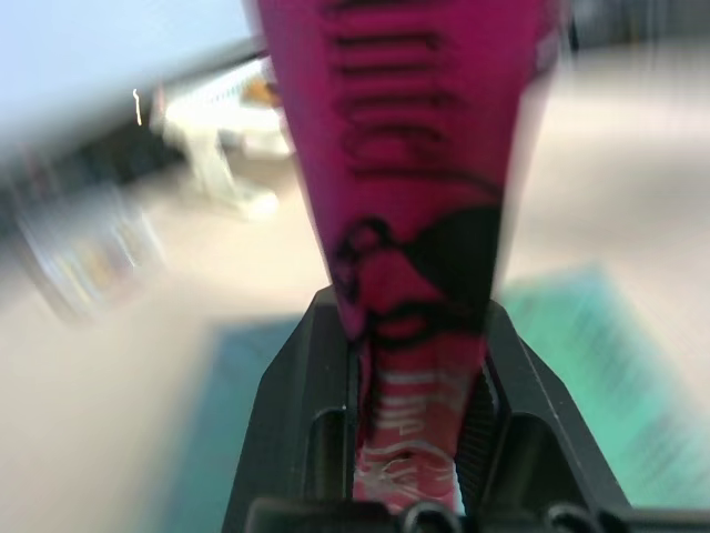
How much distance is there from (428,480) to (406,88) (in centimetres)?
6.7

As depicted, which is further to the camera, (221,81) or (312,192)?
(221,81)

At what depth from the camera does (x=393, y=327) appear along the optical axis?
0.060 metres

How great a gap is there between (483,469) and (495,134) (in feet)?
0.160

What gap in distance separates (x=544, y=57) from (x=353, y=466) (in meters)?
0.060

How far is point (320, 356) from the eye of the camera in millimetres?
66

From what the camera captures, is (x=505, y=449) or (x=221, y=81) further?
(x=221, y=81)

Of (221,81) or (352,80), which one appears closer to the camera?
(352,80)

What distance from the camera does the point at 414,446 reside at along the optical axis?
0.074 m

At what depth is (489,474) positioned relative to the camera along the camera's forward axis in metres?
0.065

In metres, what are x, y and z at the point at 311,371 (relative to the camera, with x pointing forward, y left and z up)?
(0.063, 0.006, -0.015)

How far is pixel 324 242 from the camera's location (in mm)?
60

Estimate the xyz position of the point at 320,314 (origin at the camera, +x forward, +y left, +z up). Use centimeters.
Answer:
(7.4, 0.6, -0.8)

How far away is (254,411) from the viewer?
6.1cm

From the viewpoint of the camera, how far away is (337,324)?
0.072m

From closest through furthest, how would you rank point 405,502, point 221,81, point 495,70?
point 495,70
point 405,502
point 221,81

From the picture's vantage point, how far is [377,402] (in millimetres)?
68

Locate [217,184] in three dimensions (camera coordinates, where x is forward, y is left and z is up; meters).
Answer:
(0.486, 0.152, 0.095)

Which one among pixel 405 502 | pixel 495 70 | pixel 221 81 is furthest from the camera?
pixel 221 81

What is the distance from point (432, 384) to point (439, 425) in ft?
0.033

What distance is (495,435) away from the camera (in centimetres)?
6.2
